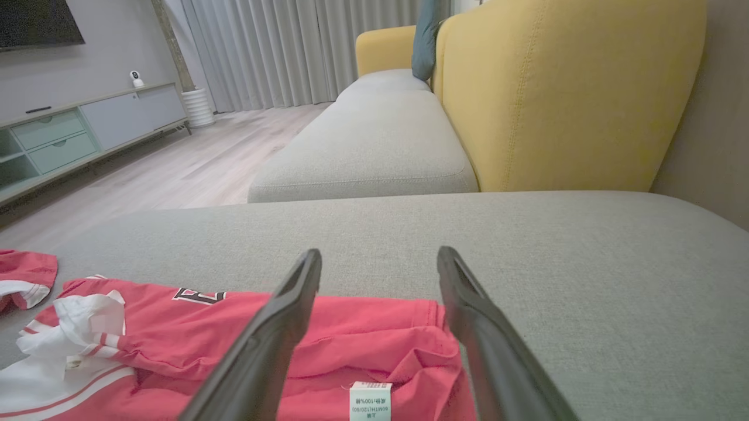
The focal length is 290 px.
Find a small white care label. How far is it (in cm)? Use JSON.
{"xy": [367, 395], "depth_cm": 17.6}
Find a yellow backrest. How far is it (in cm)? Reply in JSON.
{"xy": [563, 80], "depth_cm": 45.0}
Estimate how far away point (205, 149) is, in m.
2.31
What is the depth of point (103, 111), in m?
1.99
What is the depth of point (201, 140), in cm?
260.5
